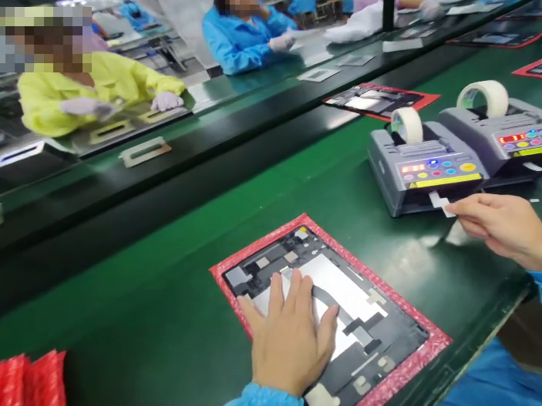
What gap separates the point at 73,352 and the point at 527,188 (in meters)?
0.75

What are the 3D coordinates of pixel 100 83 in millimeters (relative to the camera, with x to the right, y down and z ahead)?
(-686, -659, 1096)

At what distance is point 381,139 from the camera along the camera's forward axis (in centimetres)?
33.4

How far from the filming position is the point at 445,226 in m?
0.35

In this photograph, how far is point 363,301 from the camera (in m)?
0.31

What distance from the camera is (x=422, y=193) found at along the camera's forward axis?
28.5 cm

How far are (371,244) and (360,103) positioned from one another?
551 millimetres

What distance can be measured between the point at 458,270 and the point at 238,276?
0.32 meters

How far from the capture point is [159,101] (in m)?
0.95

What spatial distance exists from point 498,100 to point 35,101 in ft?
4.77

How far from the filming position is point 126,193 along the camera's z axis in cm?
66.4

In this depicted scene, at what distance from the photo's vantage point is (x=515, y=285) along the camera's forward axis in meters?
0.26

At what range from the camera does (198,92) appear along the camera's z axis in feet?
15.07

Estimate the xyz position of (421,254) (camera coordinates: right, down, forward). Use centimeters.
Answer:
(22.1, 10.0, 32.7)

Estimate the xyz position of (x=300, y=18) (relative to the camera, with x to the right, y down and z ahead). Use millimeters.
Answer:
(438, -3731, 3334)

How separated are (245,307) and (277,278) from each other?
0.06 m

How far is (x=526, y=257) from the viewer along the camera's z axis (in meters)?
0.20

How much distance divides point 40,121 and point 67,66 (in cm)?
27.8
